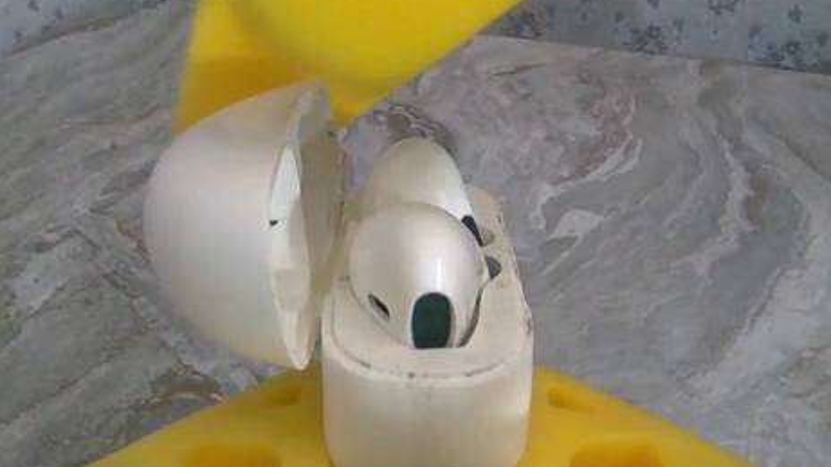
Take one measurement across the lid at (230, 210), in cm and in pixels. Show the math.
Physical span ≈ 1.8 cm
Edges: (146, 193), (337, 232)
Span in pixels = √((337 - 146)² + (232 - 193)²) = 195 px
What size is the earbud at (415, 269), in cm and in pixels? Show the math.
Physical span ≈ 1.3 cm
Edges: (415, 202), (415, 347)
Span in pixels = 347 - 202 = 145 px
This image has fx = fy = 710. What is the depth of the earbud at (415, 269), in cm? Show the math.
Distance = focal length × physical span / span in pixels = 710 × 1.3 / 145 = 6.4 cm
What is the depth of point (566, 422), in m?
0.072
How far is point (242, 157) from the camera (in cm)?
6.2
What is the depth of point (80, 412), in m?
0.309
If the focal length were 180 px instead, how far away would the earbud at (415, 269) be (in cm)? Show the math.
Distance = focal length × physical span / span in pixels = 180 × 1.3 / 145 = 1.6 cm
